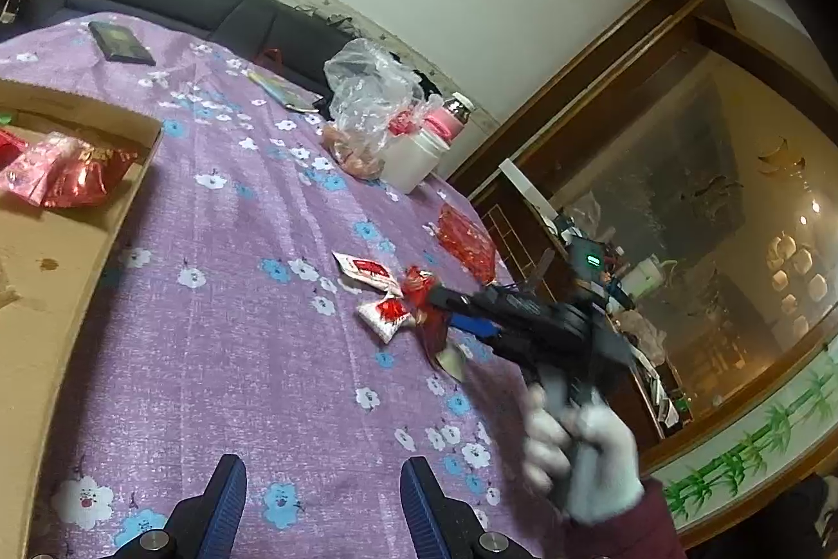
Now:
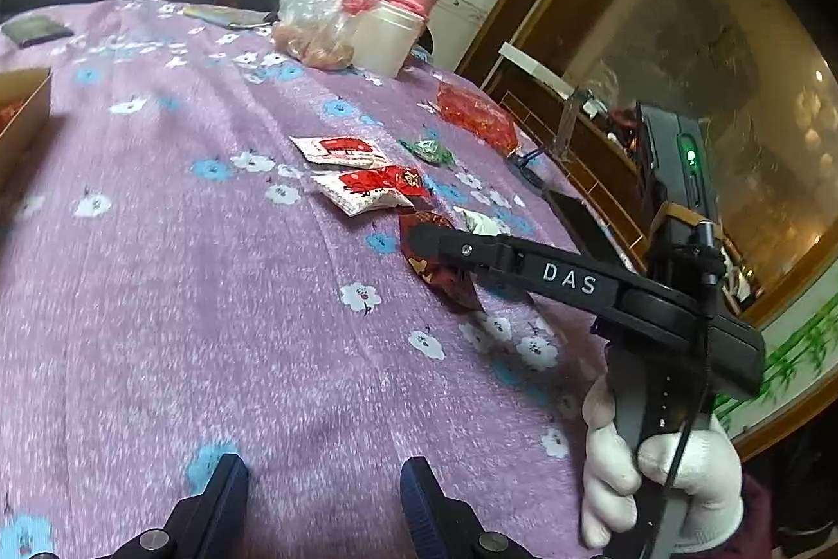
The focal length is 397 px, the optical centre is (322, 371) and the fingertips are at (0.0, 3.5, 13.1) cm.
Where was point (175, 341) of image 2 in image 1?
[256, 408]
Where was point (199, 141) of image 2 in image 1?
[266, 238]
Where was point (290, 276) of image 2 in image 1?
[326, 375]
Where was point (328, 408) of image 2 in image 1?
[347, 472]
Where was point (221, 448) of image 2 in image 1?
[284, 486]
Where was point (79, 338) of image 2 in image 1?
[189, 389]
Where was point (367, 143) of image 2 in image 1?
[385, 268]
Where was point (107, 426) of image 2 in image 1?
[210, 458]
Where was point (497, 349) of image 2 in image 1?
[448, 449]
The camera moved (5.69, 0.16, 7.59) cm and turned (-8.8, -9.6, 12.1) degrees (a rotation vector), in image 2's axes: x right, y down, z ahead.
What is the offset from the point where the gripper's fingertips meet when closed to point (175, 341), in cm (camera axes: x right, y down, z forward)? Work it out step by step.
Same point in image 1: (256, 408)
Lens distortion: small
With the camera's turn undone = (256, 408) rotated by (8.8, 9.6, -12.1) degrees = (326, 353)
Parallax in x = 326 - 175 = 151 px
Pixels from centre = 326 - 322 = 4 px
Depth = (focal length · move right - pixels from centre · move ahead) / parallax = (397 · 5.69 - 4 · 7.59) / 151 = (2258.93 - 30.36) / 151 = 2228.57 / 151 = 14.8 cm
Right of the camera ≈ -5.8 cm
Down from the camera ≈ -1.2 cm
From the fingertips = (right, down, depth) - fingertips = (-5.8, -1.2, 14.8) - (0.0, 3.5, 13.1) = (-5.8, -4.7, 1.7) cm
Is that point where the fingertips would close? no
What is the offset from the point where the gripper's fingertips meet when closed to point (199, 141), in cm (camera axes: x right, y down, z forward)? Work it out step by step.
Same point in image 1: (266, 238)
Lens distortion: too large to triangulate
Depth by eye ≈ 21.3 cm
Right of the camera ≈ -7.8 cm
Down from the camera ≈ -14.7 cm
From the fingertips = (right, down, depth) - fingertips = (-7.8, -14.7, 21.3) - (0.0, 3.5, 13.1) = (-7.8, -18.2, 8.2) cm
Is that point where the fingertips would close? no
